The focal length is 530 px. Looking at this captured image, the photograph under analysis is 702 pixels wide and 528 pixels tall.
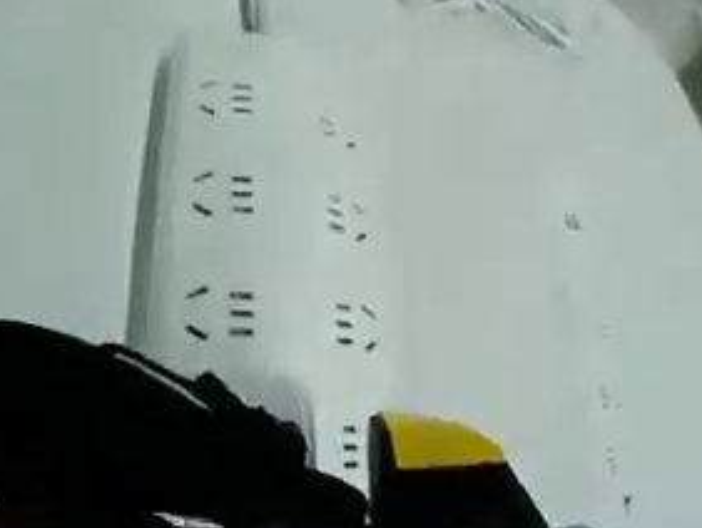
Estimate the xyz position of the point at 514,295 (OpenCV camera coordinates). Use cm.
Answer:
(9.8, 2.0, 30.5)

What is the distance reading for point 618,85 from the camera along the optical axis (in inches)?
22.13

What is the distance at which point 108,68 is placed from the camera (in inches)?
8.49

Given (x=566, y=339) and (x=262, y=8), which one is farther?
(x=566, y=339)

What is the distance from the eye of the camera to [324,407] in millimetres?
182

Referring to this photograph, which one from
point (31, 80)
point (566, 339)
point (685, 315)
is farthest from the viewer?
point (685, 315)

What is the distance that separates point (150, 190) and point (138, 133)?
1.14 inches

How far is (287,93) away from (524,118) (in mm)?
236

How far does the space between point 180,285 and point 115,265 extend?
1.31 inches

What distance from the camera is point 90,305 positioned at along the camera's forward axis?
0.18m

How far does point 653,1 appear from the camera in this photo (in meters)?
1.98

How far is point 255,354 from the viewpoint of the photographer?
176mm

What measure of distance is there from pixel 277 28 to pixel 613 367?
0.32 m

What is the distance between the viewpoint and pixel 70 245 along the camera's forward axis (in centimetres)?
18.2

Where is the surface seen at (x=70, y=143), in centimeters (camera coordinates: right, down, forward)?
(-11.7, -4.9, 19.5)

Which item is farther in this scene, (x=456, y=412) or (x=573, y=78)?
(x=573, y=78)

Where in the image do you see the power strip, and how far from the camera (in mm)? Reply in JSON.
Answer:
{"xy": [252, 217], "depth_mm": 196}

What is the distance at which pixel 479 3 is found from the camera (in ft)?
1.31
